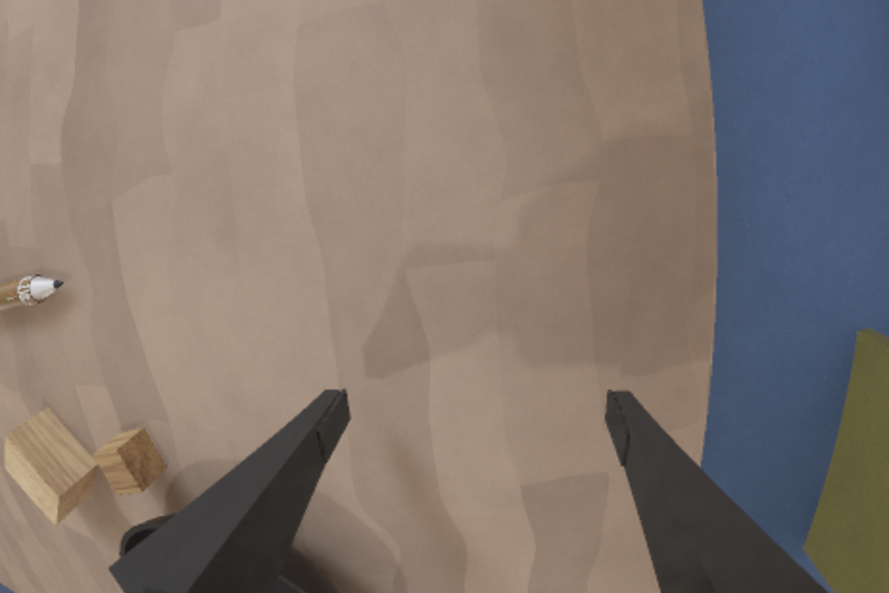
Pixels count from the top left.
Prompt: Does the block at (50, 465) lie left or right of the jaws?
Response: Left.

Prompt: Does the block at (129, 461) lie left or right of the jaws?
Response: Left.

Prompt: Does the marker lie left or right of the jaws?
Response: Left.

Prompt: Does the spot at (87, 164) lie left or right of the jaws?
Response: Left.

